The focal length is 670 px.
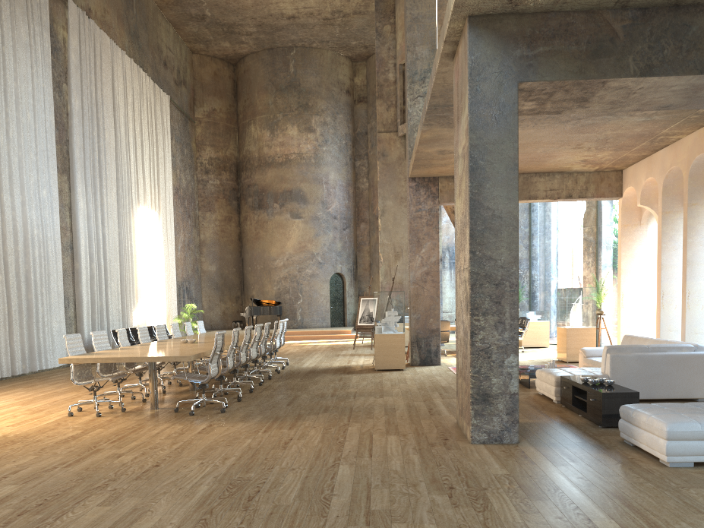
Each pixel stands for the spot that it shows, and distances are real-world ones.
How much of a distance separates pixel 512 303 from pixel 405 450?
65.3 inches

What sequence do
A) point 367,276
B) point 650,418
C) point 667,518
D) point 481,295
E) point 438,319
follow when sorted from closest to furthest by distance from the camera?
point 667,518 → point 650,418 → point 481,295 → point 438,319 → point 367,276

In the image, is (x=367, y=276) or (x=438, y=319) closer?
(x=438, y=319)

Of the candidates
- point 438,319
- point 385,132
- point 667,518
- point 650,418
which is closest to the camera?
point 667,518

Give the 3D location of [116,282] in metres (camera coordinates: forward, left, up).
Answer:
(18.34, 6.47, -0.52)

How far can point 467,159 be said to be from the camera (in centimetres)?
629

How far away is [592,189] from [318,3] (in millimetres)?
14066

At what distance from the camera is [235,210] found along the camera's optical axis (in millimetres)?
29221

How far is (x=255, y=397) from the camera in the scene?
9479mm

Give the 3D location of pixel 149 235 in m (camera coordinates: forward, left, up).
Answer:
(21.01, 6.32, 0.88)

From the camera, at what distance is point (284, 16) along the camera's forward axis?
2516cm

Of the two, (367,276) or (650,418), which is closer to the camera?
(650,418)

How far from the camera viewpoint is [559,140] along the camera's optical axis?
1109 centimetres

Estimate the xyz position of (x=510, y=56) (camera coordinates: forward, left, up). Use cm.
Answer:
(626, -141, 182)

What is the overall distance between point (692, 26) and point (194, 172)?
23.5m

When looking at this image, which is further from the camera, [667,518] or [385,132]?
[385,132]

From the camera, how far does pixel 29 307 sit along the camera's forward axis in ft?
44.5

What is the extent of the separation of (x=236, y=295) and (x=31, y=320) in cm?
1540

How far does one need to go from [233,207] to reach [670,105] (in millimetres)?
23489

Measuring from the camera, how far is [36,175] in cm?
1430

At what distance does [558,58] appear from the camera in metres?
6.25

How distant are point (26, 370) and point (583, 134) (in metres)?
11.2

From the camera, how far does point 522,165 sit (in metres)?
13.0
